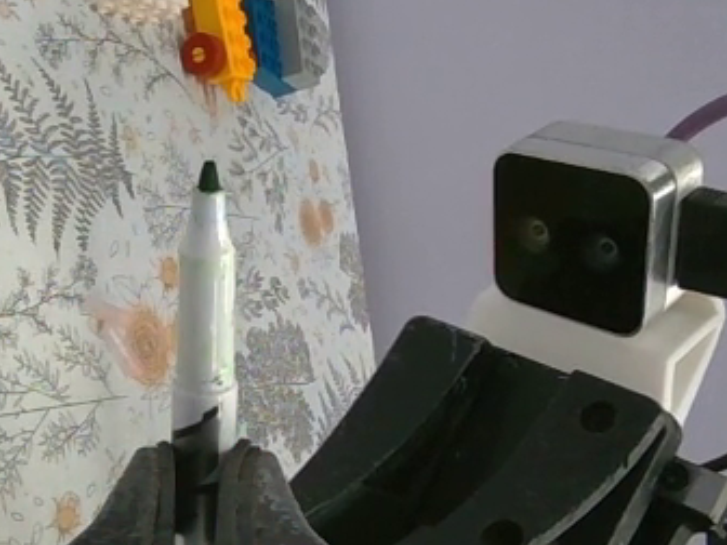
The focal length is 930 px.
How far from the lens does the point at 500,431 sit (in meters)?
0.212

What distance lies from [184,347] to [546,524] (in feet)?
0.275

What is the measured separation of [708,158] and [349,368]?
0.333 meters

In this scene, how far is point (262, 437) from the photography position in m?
0.613

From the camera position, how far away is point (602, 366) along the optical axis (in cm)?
22.5

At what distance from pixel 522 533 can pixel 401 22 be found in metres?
0.779

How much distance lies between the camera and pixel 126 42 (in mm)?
545

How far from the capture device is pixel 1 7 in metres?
0.442

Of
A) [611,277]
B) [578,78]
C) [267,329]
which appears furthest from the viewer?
[578,78]

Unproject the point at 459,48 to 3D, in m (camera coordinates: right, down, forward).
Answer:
(0.082, -0.200, 0.884)

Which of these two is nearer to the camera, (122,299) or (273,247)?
(122,299)

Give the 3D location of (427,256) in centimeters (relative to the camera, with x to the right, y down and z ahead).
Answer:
(5.4, -1.3, 87.3)

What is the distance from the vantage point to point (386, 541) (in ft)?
0.654

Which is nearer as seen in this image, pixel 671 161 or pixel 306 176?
pixel 671 161

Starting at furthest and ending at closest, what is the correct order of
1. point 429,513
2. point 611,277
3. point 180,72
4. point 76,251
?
point 180,72
point 76,251
point 611,277
point 429,513

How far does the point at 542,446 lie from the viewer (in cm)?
19.4

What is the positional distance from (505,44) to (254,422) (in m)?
0.442

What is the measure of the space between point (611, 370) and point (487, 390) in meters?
0.029

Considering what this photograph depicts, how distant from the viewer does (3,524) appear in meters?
0.371

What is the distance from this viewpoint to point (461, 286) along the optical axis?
860mm

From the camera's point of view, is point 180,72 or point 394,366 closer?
point 394,366

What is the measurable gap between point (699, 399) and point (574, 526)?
2.099 ft

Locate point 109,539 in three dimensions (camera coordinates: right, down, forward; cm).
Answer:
(-2.7, 2.9, 9.5)
